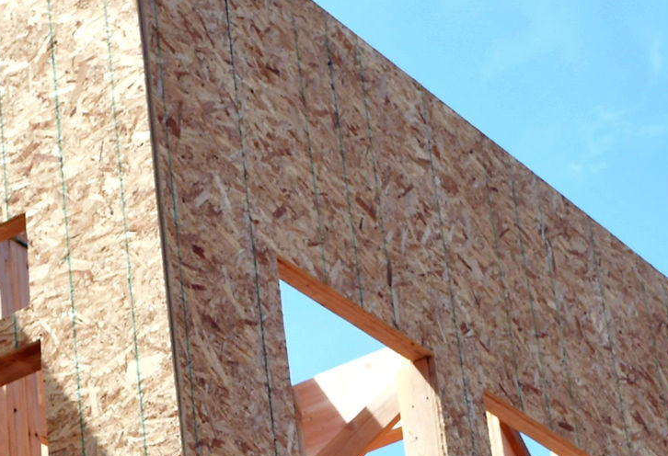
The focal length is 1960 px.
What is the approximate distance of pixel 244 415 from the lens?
8.85m

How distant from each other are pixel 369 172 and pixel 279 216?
1.11 metres

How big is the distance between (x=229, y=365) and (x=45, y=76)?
1754 millimetres

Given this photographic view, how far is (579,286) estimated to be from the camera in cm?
1248

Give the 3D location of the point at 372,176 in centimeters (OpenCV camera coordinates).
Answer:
(21, -28, 1072)

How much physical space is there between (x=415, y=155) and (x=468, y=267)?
712mm

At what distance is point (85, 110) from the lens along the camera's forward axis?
928 centimetres

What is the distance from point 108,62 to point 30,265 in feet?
3.42

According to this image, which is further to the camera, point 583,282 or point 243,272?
point 583,282

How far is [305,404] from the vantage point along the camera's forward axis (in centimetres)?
1283

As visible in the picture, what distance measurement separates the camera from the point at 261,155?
32.2ft

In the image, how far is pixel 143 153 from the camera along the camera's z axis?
29.5 feet

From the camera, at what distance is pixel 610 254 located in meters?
13.1

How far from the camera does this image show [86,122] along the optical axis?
9.25 metres

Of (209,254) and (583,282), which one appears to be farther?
(583,282)

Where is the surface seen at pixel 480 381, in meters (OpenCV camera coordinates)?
(0.81, 0.85, 10.86)

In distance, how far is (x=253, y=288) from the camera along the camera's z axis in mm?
9286

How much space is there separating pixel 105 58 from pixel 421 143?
2.58 metres

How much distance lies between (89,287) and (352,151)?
7.46ft

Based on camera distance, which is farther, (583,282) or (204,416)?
(583,282)

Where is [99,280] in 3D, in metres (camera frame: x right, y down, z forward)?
(-1.07, 0.24, 8.87)
